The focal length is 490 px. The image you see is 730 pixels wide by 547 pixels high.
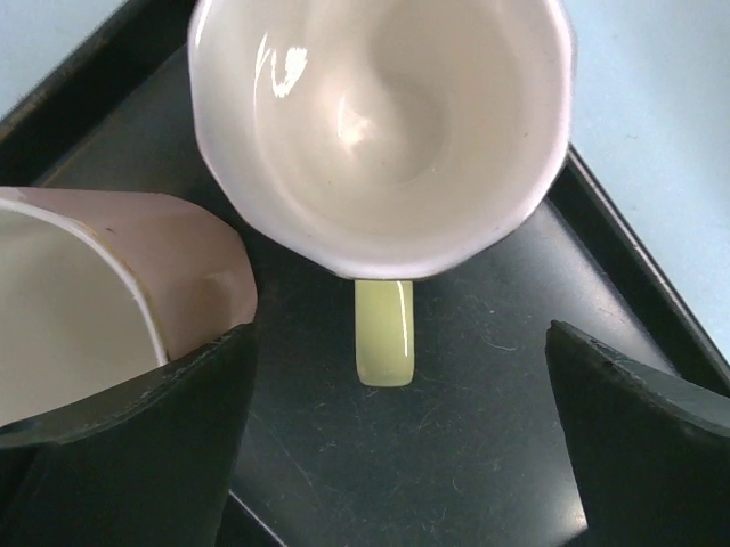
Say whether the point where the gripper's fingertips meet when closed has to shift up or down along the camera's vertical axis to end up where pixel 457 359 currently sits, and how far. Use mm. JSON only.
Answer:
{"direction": "down", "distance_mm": 22}

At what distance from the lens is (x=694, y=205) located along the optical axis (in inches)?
8.25

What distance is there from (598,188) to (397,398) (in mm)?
131

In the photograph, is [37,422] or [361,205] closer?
[37,422]

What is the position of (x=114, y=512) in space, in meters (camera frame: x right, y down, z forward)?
(-0.039, 0.038, 0.080)

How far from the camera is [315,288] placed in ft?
0.750

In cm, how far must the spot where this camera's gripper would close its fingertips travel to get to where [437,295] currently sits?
8.0

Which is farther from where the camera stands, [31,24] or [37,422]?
[31,24]

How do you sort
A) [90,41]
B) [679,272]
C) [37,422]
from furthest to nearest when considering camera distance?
[679,272] → [90,41] → [37,422]

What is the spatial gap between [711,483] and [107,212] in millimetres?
143

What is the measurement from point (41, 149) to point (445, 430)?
0.218 meters

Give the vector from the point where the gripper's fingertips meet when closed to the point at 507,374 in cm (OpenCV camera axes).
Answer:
(5.7, 2.9, 8.1)

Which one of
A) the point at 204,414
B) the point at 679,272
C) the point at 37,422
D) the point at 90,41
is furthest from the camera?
the point at 679,272

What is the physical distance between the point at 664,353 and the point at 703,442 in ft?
0.588

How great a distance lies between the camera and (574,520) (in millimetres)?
242

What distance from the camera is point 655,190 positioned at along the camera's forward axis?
0.688ft

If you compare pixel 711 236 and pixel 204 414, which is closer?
pixel 204 414

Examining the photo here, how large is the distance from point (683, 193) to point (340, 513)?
0.226m

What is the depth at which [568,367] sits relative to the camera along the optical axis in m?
0.125

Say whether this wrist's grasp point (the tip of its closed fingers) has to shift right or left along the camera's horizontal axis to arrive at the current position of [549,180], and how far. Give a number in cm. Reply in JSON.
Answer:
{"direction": "right", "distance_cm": 2.9}

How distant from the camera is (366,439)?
241mm

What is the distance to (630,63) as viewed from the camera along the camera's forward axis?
201mm

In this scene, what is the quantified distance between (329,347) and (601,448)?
146 millimetres

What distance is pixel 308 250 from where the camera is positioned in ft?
0.369

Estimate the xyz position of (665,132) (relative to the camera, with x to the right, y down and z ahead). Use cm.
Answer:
(13.3, -6.2, 20.5)

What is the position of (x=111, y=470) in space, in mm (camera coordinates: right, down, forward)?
(-39, 31, 79)

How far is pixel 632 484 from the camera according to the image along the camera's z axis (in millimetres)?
90
